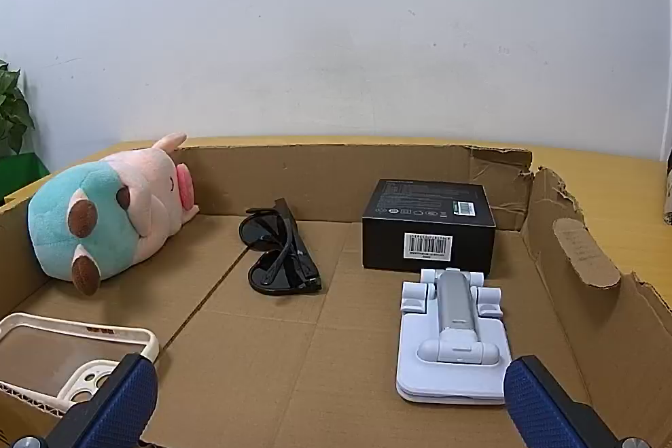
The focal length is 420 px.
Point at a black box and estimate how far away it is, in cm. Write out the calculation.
Position in the image: (418, 226)
Edge pixels: (362, 223), (495, 229)
Apparent size = √((495 − 362)² + (229 − 223)²) = 133 px
True size ≈ 10.0 cm
Depth = focal length × true size / apparent size = 420 × 10.0 / 133 = 31.6 cm
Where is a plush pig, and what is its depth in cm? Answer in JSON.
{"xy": [100, 217], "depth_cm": 28.2}
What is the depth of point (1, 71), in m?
0.818
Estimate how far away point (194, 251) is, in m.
0.364
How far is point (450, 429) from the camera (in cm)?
18.4
